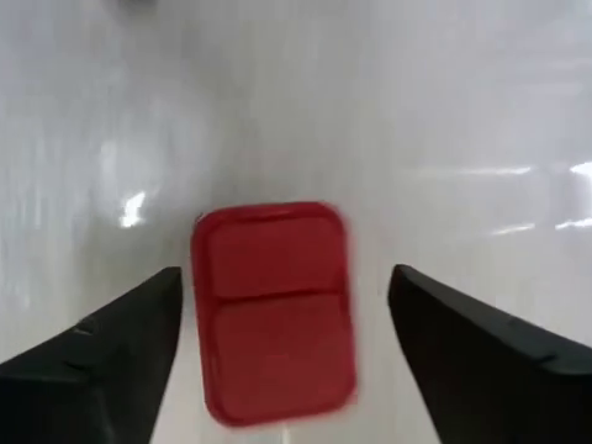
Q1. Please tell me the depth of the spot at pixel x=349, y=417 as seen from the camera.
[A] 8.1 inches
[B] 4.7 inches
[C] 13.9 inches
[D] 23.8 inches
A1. A

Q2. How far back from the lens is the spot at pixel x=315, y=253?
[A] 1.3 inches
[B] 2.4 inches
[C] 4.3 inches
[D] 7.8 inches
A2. C

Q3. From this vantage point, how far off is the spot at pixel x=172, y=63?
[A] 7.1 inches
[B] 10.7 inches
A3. A

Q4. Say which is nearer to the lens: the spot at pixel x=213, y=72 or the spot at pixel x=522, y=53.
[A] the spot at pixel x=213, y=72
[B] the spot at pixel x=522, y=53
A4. A

